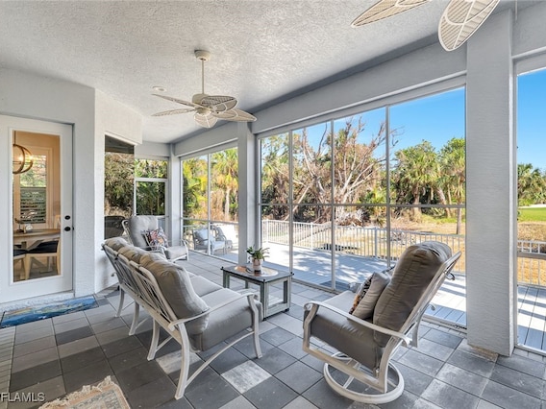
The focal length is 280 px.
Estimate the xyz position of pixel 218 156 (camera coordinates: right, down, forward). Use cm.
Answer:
(-122, -108, 648)

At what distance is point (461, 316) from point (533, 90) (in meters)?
2.37

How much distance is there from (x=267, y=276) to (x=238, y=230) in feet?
7.44

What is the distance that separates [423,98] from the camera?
3.16 m

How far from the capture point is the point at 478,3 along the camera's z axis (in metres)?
1.33

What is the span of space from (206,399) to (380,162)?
10.2 feet

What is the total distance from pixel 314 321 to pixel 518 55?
280 cm

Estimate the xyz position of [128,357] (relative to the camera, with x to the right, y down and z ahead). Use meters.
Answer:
(-1.23, 1.32, 2.48)

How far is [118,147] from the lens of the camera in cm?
488

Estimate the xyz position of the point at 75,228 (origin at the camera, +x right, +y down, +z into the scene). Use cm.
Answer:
(-272, 33, 405)

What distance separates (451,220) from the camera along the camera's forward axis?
3.02m

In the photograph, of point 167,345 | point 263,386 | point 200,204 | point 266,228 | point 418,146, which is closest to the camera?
point 263,386

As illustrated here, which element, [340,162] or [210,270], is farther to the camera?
[210,270]

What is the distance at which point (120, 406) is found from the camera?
190 cm

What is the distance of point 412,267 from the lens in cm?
161

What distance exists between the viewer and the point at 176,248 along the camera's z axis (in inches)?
210

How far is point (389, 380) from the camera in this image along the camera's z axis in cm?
207

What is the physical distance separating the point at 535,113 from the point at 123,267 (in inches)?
156

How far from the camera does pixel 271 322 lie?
10.3ft

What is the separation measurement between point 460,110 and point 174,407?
3717 millimetres

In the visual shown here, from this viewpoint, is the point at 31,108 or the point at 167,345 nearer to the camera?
the point at 167,345

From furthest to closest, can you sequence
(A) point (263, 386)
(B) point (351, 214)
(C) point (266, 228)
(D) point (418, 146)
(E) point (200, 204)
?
(E) point (200, 204) → (C) point (266, 228) → (B) point (351, 214) → (D) point (418, 146) → (A) point (263, 386)

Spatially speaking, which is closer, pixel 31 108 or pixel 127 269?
pixel 127 269
